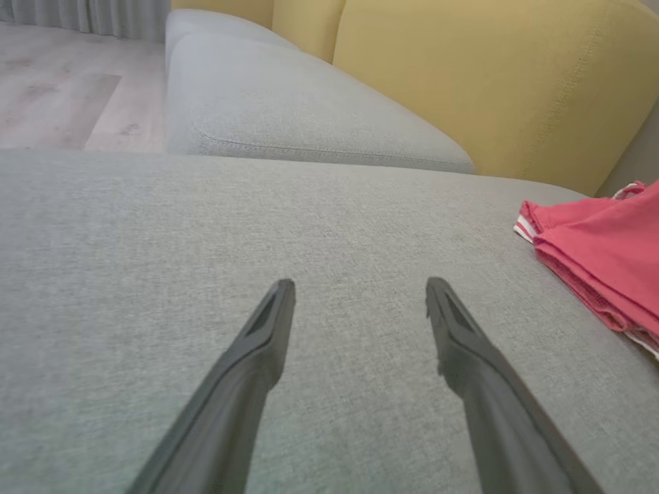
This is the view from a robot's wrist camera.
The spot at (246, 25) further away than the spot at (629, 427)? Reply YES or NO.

YES.

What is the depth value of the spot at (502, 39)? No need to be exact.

~66 cm.

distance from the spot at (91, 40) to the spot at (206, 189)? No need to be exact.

~318 cm.

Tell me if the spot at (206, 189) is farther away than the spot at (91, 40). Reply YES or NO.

NO.

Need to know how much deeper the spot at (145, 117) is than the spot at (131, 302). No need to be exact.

~127 cm.

